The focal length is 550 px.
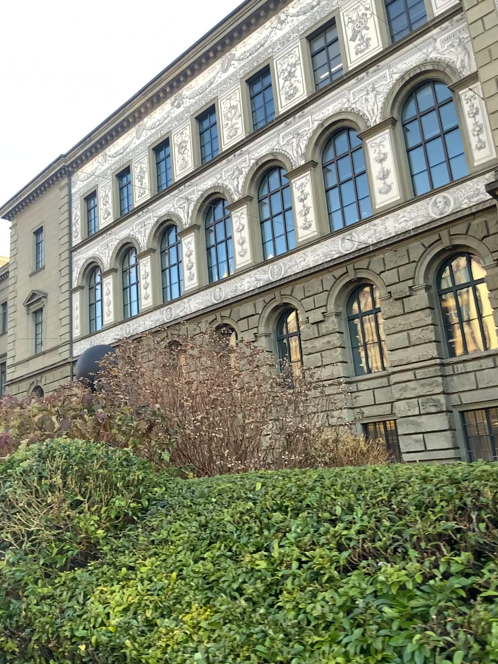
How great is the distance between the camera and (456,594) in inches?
89.6

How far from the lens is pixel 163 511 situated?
13.9ft

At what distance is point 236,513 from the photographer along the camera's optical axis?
3.74m

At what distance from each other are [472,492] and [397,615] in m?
1.02

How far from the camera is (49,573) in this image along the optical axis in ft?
12.6

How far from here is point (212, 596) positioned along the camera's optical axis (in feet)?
9.74

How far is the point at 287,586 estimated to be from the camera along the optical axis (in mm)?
2723

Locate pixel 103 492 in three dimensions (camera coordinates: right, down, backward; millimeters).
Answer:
(-1199, 1397, -4590)

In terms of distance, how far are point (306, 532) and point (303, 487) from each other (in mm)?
691

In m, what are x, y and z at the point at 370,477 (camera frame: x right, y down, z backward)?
(0.83, 1.03, -3.74)

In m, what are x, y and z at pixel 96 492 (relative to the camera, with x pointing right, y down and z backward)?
(-1.25, 1.38, -4.54)

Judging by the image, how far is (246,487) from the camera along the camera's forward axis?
4160 mm

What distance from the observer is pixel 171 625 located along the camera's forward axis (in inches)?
113

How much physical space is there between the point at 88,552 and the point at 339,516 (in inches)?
76.1

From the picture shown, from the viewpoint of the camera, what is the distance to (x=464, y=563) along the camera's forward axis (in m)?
2.44
